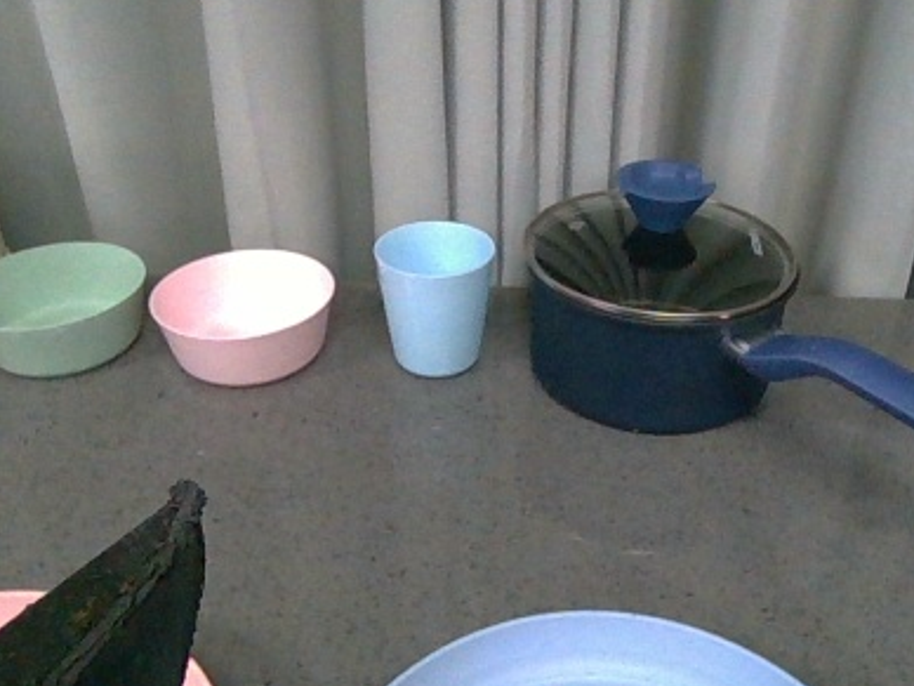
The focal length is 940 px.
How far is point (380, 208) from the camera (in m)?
0.68
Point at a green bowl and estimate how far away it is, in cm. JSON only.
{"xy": [90, 288], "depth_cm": 66.9}
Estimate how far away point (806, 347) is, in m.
0.49
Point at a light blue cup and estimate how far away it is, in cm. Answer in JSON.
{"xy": [436, 281], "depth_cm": 56.4}
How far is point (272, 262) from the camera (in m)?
0.66
